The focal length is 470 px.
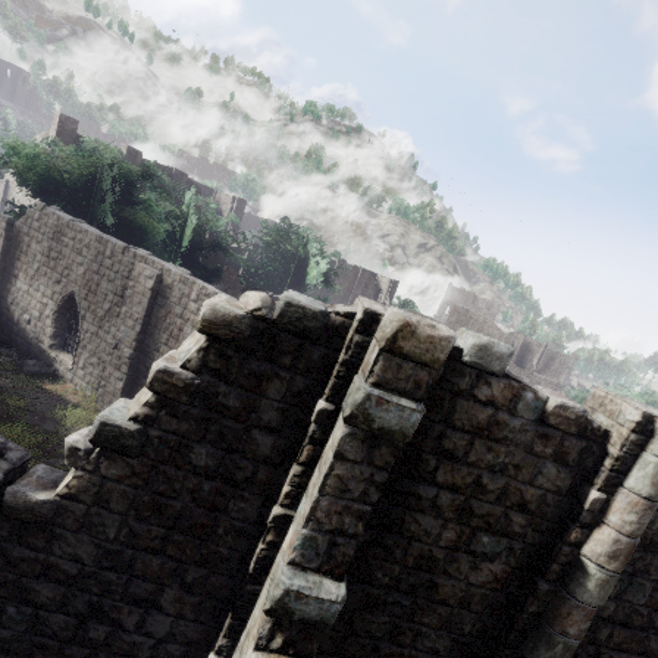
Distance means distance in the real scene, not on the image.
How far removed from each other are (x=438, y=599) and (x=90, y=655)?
5440mm

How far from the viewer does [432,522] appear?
267 inches

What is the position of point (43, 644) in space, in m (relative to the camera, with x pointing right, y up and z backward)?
(-4.27, -4.78, -7.08)

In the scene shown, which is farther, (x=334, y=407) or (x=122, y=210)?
(x=122, y=210)

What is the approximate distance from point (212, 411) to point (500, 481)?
432 cm

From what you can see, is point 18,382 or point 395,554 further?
point 18,382

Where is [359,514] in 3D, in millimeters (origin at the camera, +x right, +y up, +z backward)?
(381, -2299, -5543)

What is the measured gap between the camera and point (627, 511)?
6.18 m

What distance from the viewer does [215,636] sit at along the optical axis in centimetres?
707

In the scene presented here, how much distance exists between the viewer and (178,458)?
663 centimetres

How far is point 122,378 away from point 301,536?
16.3 metres

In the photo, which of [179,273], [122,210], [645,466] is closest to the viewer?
[645,466]

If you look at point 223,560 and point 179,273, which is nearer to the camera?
point 223,560

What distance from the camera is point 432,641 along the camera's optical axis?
23.2 ft

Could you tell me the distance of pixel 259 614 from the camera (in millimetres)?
5913

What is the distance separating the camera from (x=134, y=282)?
1978cm

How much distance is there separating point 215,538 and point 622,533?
19.6 ft

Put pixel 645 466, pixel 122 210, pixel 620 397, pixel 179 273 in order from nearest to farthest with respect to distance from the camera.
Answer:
pixel 645 466 < pixel 620 397 < pixel 179 273 < pixel 122 210

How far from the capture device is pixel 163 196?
37.8m

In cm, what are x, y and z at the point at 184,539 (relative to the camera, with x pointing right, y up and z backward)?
(-209, -311, -682)

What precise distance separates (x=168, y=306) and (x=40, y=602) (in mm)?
13330

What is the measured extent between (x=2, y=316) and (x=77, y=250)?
618 cm

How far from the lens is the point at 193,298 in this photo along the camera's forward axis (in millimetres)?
18609
